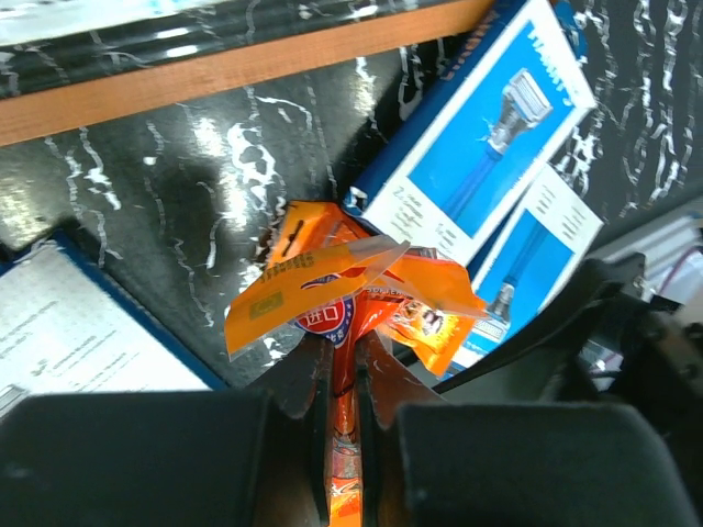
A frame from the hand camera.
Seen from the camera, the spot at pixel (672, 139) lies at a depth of 482 millimetres.
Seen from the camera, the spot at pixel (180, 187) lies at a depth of 274 millimetres.
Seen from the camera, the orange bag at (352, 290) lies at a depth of 111 millimetres.
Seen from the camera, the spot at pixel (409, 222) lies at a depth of 312 millimetres.
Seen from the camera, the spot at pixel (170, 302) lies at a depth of 293 millimetres.
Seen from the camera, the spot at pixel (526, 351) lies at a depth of 199 millimetres.
